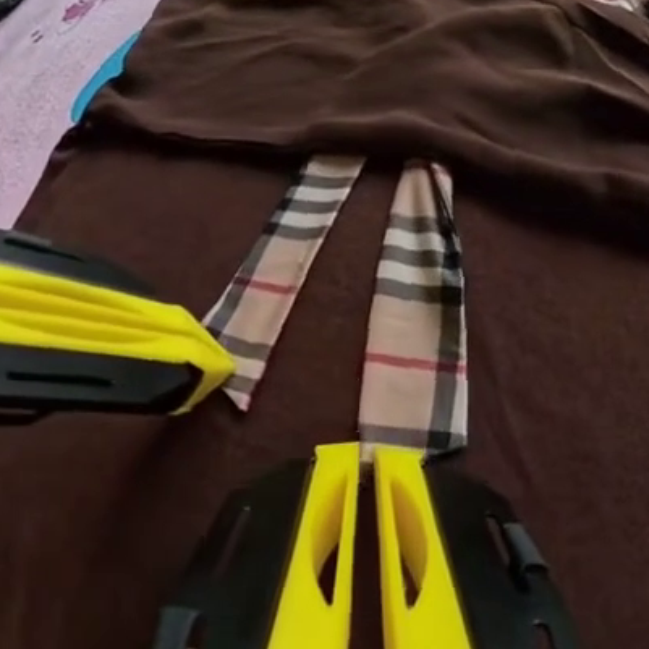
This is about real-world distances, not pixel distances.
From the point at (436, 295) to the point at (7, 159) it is 43.1 cm.
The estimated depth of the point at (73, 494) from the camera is 22.6 cm.
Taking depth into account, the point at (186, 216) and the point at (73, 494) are 17.7 cm apart.
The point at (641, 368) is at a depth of 18.2 cm.
